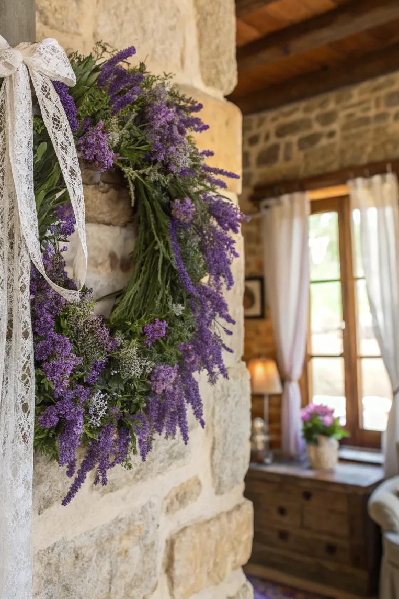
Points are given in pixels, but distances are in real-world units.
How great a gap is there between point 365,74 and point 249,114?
103 centimetres

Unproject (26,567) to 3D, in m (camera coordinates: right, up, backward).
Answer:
(-0.24, -0.37, -0.83)

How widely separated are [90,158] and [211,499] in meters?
0.83

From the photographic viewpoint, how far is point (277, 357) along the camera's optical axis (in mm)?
4642

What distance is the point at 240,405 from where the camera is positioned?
4.79 feet

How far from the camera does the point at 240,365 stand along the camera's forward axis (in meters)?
1.48

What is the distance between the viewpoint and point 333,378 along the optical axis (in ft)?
15.2

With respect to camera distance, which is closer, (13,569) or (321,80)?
(13,569)

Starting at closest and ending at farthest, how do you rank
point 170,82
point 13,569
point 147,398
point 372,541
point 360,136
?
point 13,569
point 147,398
point 170,82
point 372,541
point 360,136

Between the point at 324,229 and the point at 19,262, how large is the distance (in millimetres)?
4119

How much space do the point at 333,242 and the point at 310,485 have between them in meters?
1.86

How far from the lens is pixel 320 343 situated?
4709mm

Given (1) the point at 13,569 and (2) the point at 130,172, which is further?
(2) the point at 130,172

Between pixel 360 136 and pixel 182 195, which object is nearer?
pixel 182 195

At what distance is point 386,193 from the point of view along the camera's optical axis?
4.11 metres

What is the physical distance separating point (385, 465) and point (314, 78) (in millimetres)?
2856

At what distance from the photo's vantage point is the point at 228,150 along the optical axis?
1.47m

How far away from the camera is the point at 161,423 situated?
1.05m

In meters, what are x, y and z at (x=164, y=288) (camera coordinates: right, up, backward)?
(-0.06, 0.02, -1.07)

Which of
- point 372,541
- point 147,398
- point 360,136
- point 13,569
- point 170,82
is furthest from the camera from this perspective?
point 360,136

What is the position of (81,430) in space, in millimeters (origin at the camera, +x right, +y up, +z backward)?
(-178, -196, -885)

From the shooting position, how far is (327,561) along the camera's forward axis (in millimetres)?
3763

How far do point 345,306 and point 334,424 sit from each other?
3.21ft
